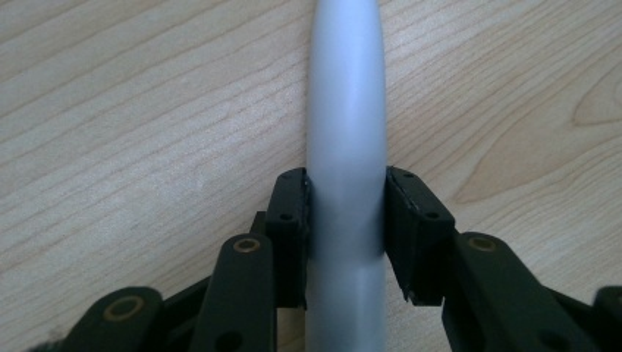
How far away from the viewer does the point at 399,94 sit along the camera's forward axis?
0.115m

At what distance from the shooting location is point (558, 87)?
0.120m

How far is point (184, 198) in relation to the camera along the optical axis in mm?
108

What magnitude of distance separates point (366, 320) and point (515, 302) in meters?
0.042

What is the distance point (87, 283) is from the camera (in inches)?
4.15

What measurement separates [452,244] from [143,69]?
0.108m

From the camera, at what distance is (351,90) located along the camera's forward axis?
0.270 feet

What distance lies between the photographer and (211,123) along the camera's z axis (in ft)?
0.356

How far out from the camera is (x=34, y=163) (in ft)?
0.339

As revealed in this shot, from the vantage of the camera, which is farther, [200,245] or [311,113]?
[200,245]

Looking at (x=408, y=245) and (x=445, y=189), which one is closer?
(x=408, y=245)

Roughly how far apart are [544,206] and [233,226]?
116mm

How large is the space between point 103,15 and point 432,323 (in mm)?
157

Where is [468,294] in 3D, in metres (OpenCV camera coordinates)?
(0.030, 0.023, 0.061)

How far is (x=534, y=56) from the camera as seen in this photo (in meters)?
0.119

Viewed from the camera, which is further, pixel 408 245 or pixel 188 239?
pixel 188 239

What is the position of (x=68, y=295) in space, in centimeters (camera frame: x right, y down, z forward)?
(-8.1, 4.0, 10.5)

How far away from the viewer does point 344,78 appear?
0.083 meters

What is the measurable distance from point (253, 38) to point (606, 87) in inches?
5.33

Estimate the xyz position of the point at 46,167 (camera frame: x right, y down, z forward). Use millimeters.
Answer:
(-87, -3, 104)

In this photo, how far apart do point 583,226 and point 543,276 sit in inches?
0.98
